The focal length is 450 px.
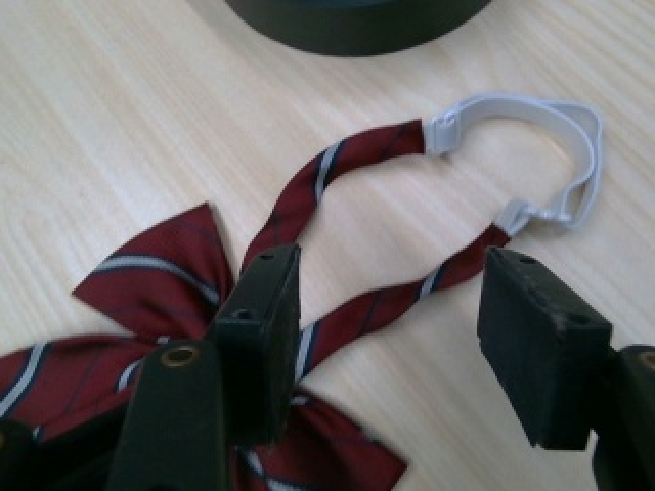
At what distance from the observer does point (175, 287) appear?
164 mm

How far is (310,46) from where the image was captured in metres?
0.19

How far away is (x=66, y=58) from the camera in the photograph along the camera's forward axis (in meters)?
0.21

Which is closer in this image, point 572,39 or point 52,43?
point 572,39

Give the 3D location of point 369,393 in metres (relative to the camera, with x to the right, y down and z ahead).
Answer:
(0.015, 0.054, 0.160)

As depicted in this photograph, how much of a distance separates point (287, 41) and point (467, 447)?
0.17m

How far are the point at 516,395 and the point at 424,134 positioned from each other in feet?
0.35

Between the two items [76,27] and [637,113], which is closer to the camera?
[637,113]

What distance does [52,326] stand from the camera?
7.21 inches

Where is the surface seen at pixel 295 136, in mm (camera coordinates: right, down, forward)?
(-13, -45, 185)

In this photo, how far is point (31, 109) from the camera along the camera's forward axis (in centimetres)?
20.5

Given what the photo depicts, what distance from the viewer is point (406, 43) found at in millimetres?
182

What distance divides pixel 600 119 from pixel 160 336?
0.18 meters

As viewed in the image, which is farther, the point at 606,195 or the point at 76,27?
the point at 76,27

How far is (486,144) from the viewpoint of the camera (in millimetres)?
172

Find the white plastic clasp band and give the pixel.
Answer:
[547, 131]

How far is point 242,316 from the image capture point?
0.245 ft

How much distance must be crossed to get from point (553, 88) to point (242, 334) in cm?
16.5
